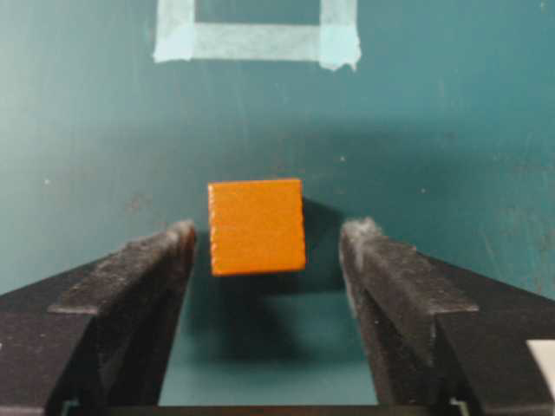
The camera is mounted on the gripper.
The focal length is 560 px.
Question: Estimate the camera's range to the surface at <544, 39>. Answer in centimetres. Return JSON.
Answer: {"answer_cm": 15.9}

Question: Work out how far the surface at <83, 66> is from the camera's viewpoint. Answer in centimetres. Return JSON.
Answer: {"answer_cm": 15.2}

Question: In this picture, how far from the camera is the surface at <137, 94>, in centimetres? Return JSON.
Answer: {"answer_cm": 15.2}

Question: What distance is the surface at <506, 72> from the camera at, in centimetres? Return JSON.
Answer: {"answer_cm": 15.7}

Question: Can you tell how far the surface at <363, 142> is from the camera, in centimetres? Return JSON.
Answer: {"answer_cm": 15.5}

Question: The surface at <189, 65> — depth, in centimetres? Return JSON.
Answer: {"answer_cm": 15.3}

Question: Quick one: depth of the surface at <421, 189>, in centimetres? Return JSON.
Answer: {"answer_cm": 15.4}

